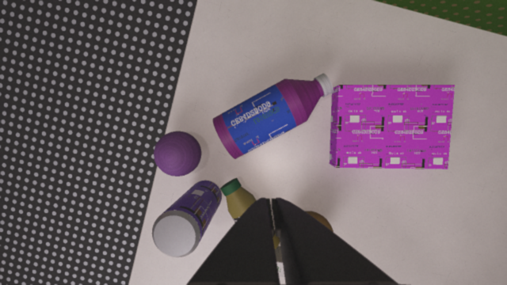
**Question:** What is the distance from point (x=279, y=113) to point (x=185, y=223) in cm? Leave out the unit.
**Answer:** 16.8

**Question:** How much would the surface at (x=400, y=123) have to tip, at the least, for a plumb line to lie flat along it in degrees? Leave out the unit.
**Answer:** 90

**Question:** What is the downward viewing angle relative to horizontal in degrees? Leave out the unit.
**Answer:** 84

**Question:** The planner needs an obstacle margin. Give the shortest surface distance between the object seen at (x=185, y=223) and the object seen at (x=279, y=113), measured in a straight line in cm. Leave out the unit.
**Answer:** 5.9

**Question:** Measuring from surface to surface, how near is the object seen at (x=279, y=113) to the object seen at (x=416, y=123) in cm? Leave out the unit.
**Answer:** 0.9

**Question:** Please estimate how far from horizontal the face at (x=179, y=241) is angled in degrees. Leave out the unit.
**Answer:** 0

